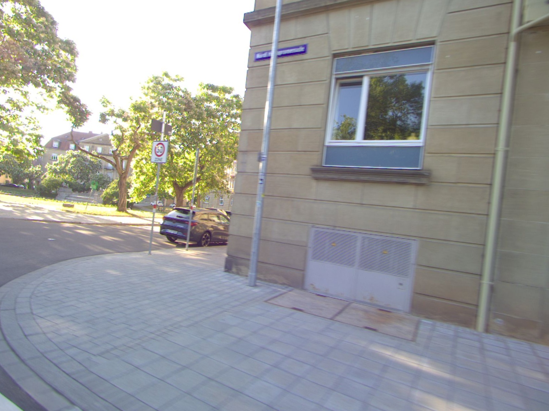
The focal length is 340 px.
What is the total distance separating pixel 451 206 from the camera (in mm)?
5614

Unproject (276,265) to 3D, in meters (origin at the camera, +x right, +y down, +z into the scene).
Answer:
(0.02, 1.19, 6.93)

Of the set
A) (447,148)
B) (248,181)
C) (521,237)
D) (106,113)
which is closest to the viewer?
(521,237)

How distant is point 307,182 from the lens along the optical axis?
6755 mm

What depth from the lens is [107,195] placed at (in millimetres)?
64648

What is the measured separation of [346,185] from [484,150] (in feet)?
7.16

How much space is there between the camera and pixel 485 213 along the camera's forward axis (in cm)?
541

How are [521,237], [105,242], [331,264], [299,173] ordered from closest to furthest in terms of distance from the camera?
[521,237], [331,264], [299,173], [105,242]

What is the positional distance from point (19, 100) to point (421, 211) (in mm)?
32570

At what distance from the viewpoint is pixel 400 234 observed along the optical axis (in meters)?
5.93

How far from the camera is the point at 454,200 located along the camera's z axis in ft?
18.4

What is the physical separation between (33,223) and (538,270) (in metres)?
15.8

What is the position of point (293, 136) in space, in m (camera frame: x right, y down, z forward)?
(0.38, -1.34, 6.94)

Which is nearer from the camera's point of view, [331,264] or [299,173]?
[331,264]

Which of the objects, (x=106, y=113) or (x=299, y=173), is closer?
(x=299, y=173)

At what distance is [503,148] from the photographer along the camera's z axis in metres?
5.33

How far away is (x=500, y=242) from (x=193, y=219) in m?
9.63

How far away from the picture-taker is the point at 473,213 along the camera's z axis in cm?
549

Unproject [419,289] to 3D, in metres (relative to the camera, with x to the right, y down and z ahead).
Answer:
(2.40, 1.36, 5.73)

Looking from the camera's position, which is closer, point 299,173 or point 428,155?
point 428,155

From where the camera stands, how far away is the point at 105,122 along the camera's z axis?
22041 millimetres

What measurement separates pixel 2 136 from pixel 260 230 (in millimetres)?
30112

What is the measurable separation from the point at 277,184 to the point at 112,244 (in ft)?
21.8
